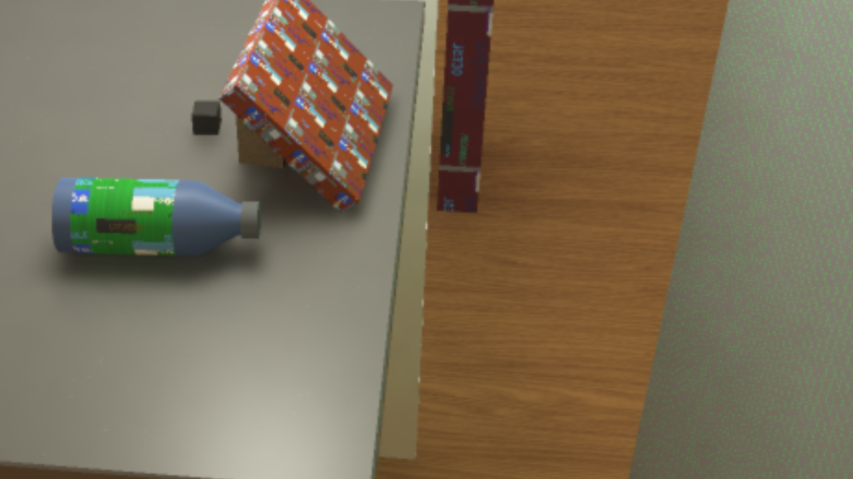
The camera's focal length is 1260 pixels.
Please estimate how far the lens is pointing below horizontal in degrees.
41

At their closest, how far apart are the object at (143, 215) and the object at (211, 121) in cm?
12.3

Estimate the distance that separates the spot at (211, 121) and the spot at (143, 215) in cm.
18.2

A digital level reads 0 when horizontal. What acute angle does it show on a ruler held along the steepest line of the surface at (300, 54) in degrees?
46

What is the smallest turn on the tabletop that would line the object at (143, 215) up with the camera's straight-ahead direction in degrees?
88

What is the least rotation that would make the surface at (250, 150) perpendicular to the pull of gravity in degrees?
90

